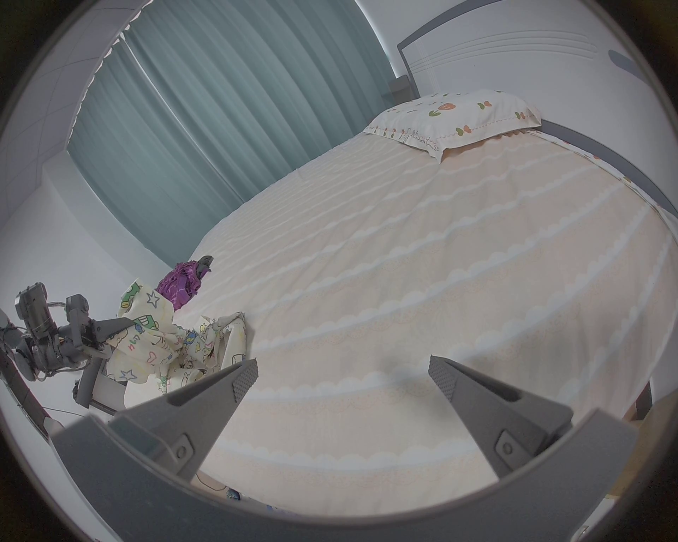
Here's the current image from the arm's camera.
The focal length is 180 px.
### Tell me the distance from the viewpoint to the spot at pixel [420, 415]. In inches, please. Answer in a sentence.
From where the picture was taken, the spot at pixel [420, 415] is about 4.9 in away.

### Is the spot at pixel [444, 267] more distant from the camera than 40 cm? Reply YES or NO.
NO

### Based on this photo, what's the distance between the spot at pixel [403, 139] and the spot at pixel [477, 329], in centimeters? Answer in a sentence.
The 3D distance between the spot at pixel [403, 139] and the spot at pixel [477, 329] comes to 59.3 cm.

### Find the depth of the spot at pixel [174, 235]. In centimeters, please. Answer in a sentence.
Seen from the camera, the spot at pixel [174, 235] lies at a depth of 165.9 cm.

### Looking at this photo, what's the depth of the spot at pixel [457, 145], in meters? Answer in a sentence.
The range from the camera to the spot at pixel [457, 145] is 0.326 m.

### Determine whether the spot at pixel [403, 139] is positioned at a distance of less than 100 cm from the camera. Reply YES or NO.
YES

